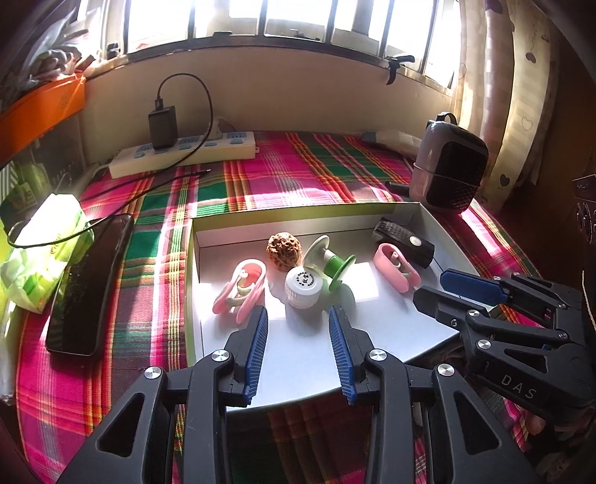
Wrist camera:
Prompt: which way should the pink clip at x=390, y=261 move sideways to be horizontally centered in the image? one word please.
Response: left

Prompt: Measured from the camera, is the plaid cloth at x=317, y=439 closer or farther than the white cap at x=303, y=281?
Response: closer

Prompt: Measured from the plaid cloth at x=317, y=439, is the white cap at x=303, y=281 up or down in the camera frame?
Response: up

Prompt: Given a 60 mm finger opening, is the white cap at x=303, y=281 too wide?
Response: no

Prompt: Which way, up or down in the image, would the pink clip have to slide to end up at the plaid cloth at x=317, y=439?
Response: down

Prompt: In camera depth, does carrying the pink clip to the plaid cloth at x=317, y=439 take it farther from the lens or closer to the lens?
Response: closer

